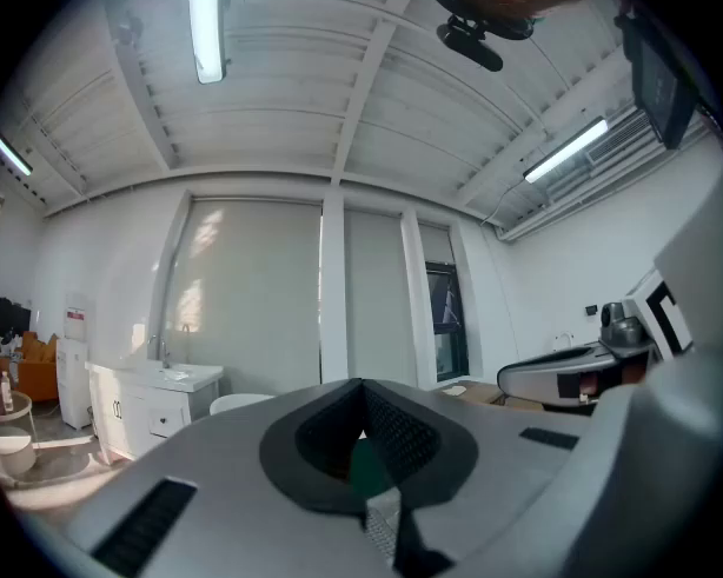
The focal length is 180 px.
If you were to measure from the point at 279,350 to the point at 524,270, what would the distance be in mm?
3886

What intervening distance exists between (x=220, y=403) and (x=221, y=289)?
100.9 cm

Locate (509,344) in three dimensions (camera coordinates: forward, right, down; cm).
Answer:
(210.4, 216.0, 80.1)

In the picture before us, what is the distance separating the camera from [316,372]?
1481 millimetres

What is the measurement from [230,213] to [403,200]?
200.8cm

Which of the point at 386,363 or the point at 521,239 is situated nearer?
the point at 386,363

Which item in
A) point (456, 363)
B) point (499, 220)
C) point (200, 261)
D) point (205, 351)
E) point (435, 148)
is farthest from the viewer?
point (499, 220)

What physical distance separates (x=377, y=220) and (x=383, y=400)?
7.378 feet

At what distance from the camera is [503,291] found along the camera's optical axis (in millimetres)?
2351

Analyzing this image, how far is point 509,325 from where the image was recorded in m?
2.205

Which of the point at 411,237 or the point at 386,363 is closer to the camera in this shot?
the point at 386,363

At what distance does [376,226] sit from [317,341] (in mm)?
1476

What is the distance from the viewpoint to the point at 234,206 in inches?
62.98

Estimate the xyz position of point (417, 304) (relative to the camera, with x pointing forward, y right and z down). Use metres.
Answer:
(1.888, 0.609, 0.166)

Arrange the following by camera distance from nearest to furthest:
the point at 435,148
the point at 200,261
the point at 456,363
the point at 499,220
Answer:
1. the point at 200,261
2. the point at 435,148
3. the point at 456,363
4. the point at 499,220

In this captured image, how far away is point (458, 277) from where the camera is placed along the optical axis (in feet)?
7.706

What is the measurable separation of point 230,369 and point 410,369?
172.3 cm

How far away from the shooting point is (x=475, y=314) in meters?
2.068

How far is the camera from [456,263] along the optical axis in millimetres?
2393

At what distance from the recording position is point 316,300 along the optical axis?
1.654 metres

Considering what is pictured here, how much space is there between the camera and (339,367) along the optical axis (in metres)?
1.423

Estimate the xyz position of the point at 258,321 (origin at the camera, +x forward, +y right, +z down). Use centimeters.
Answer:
(143.1, -90.6, 28.8)

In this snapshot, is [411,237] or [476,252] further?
[476,252]
